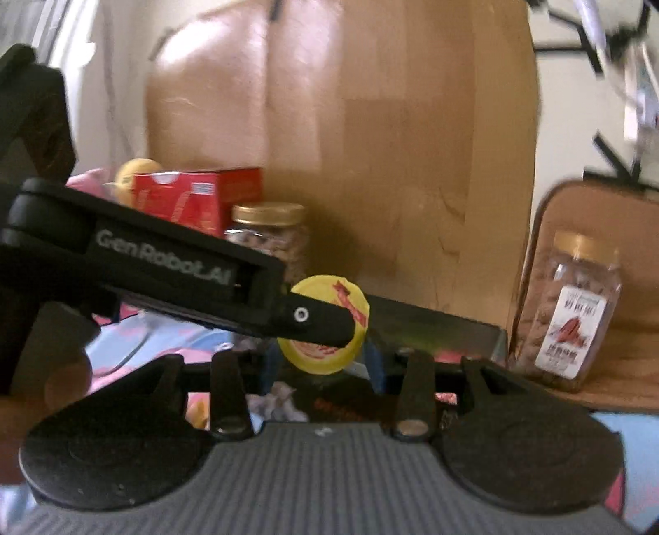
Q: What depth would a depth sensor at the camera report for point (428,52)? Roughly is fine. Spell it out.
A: three hundred eight millimetres
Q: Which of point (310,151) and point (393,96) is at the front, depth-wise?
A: point (393,96)
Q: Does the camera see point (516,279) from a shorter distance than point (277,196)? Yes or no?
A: yes
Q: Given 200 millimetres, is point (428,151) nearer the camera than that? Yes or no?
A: no
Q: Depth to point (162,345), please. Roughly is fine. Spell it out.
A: three hundred ten millimetres
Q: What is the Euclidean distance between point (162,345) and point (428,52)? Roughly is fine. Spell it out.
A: four hundred eighty-five millimetres
